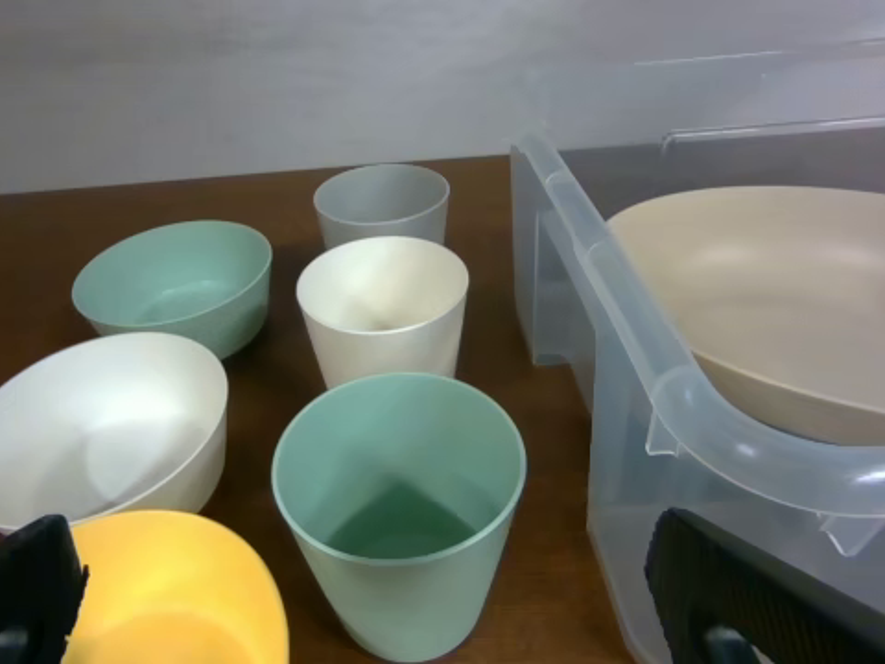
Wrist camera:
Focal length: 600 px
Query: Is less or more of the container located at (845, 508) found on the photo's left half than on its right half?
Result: less
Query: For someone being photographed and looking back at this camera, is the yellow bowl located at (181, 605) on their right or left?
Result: right
